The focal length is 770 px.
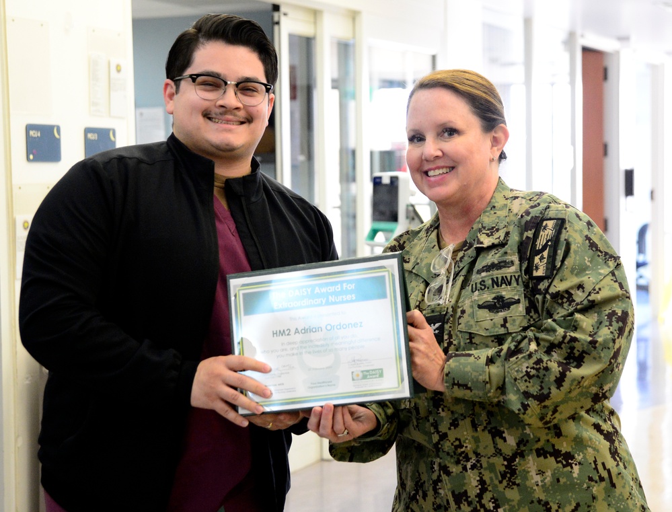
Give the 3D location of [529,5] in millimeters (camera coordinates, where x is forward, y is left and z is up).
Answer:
(6695, -1683, 2182)

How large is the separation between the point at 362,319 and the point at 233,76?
0.68m

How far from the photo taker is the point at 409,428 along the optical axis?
1.81m

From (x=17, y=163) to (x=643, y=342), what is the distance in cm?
690

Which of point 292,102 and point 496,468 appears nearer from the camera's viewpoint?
point 496,468

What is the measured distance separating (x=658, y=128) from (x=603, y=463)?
887 centimetres

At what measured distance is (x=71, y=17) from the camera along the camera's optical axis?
278cm

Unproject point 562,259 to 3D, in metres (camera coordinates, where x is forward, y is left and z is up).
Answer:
(1.62, -0.48, -0.01)

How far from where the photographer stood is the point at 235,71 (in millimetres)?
1854

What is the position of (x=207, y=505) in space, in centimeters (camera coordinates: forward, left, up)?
(178, 30, -58)

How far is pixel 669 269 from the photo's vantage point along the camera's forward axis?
9.70 meters

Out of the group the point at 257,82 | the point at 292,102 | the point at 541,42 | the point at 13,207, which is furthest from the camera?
the point at 541,42

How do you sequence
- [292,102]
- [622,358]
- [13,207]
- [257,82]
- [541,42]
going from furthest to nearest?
[541,42] > [292,102] > [13,207] > [257,82] > [622,358]

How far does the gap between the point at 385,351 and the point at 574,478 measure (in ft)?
1.60

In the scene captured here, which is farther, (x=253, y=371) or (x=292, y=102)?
(x=292, y=102)

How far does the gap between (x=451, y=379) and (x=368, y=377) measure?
0.17 meters

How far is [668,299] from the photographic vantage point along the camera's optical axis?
30.7ft

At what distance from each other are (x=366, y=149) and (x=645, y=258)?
8194mm

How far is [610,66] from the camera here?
28.9 ft

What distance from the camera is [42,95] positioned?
2.70m

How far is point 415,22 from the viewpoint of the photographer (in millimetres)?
5344

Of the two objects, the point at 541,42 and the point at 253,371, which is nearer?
the point at 253,371

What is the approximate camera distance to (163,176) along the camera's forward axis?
72.9 inches
